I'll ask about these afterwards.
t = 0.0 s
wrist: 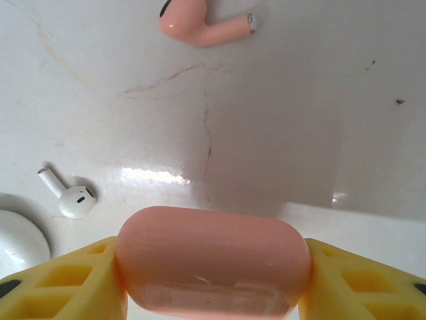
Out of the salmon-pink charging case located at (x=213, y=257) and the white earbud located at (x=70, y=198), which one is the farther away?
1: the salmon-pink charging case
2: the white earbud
2

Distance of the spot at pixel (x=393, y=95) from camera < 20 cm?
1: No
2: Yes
2

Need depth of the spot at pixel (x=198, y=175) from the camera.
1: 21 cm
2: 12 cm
2

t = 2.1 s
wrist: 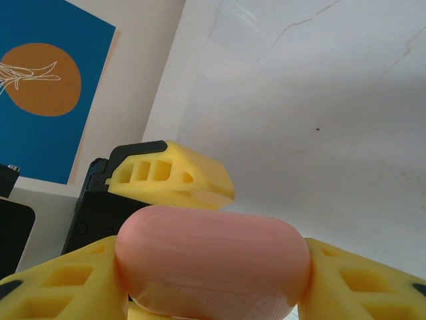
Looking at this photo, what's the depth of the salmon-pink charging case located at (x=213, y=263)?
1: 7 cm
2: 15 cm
1

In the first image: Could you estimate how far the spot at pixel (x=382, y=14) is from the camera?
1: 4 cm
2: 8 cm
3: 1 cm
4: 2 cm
2

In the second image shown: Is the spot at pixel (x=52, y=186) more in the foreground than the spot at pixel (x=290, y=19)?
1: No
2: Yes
1

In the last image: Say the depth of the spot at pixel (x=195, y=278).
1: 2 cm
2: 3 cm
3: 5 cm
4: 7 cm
4

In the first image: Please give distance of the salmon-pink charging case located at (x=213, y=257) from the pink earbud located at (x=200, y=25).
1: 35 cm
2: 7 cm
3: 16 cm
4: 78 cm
2

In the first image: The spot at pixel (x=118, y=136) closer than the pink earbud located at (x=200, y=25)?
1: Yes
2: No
2

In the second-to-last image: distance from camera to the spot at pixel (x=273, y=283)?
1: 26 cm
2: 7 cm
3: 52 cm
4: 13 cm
2

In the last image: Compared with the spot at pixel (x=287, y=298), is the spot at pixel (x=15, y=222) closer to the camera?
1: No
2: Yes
1

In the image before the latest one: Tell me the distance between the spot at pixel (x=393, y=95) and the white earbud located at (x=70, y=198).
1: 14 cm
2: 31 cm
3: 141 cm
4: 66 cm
1

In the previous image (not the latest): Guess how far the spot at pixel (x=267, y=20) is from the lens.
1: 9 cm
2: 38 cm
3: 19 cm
1

